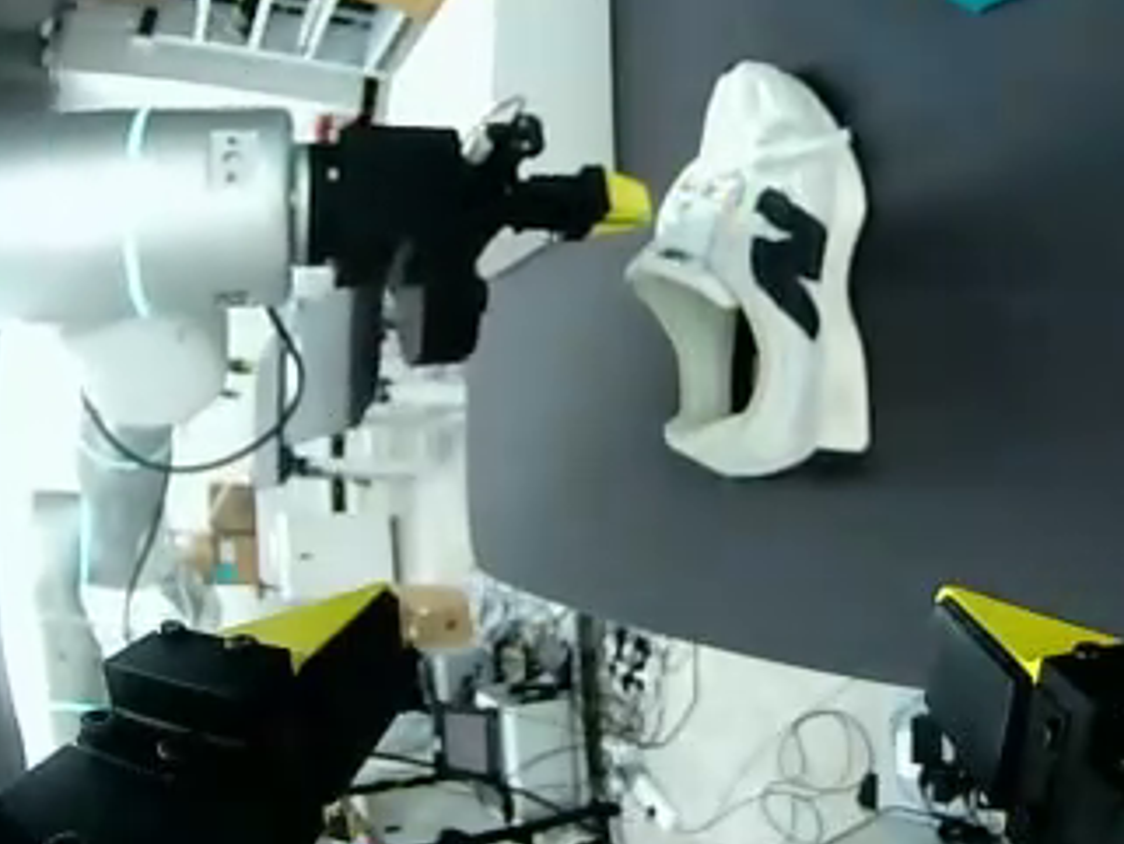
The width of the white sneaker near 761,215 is 14.1 centimetres.
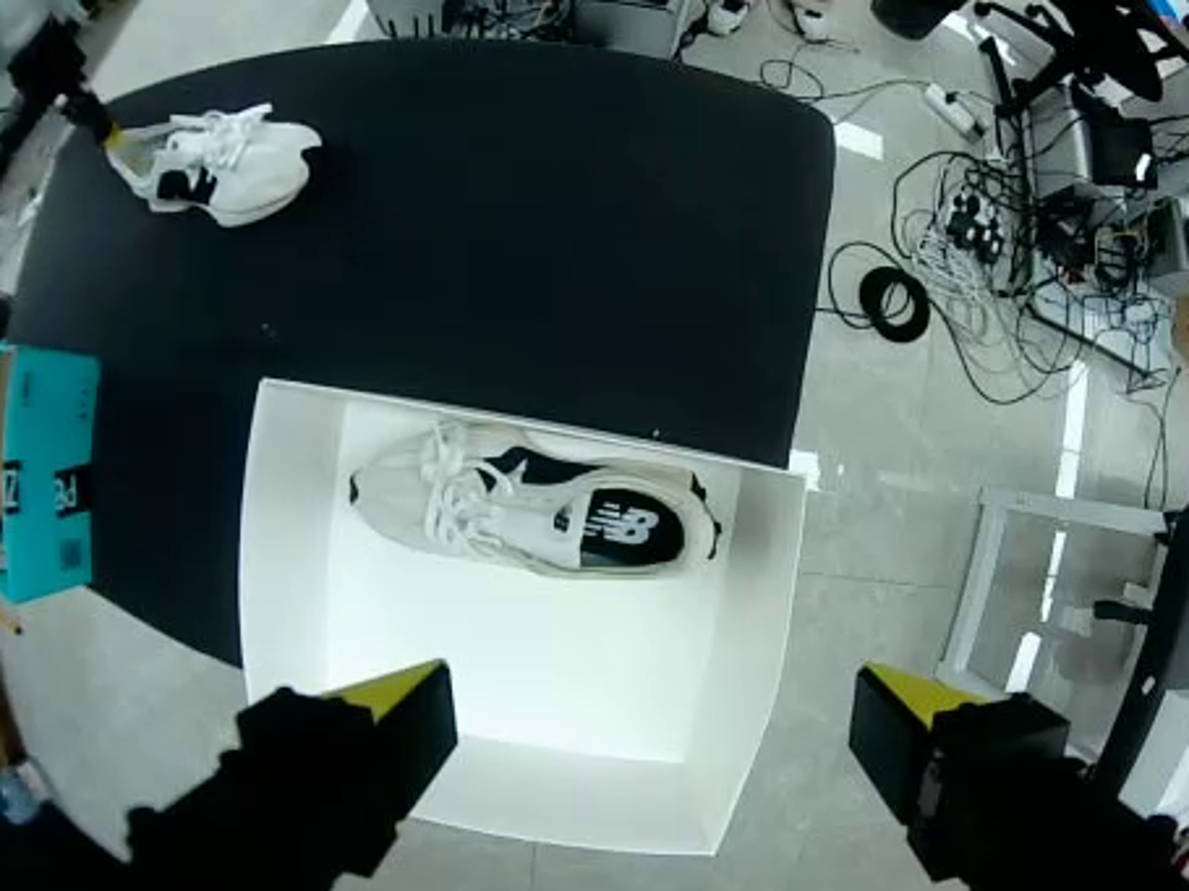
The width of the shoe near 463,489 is 8.4 centimetres.
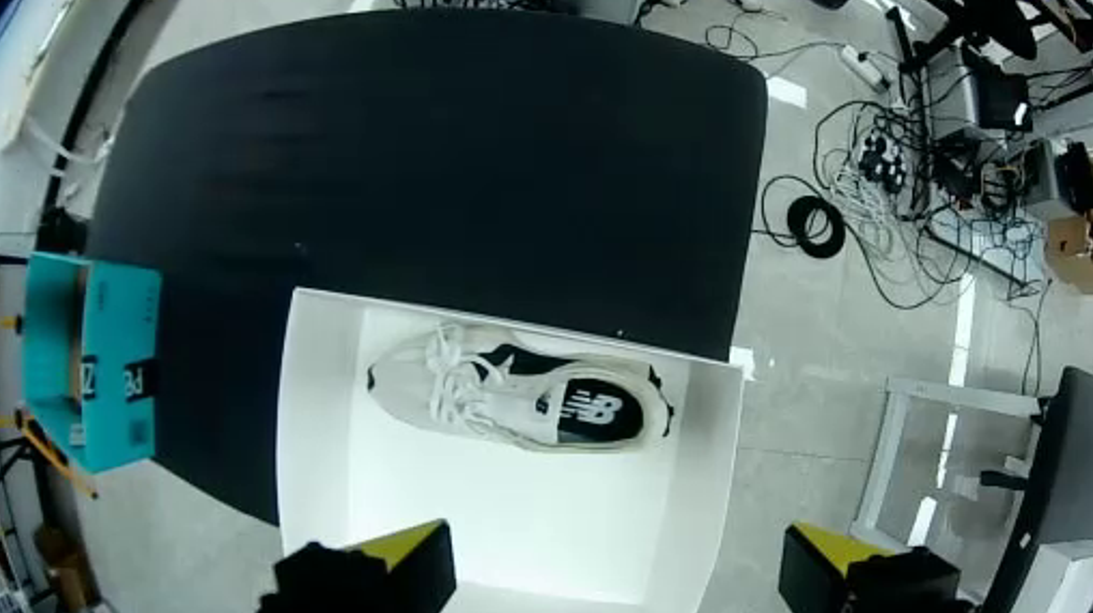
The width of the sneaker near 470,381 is 8.4 centimetres.
